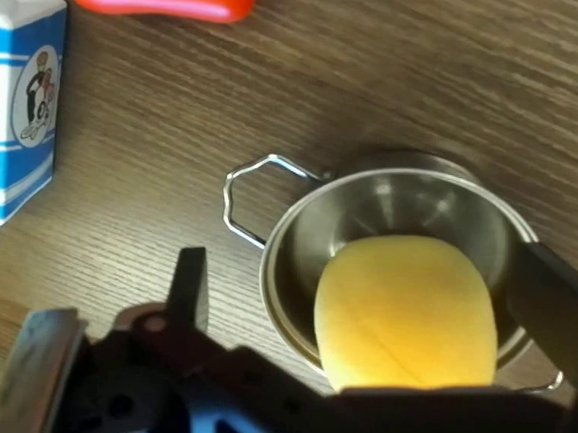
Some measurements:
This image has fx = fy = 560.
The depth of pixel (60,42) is 19.9 centimeters.
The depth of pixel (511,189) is 20.6 centimeters.
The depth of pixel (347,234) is 21.5 centimeters.
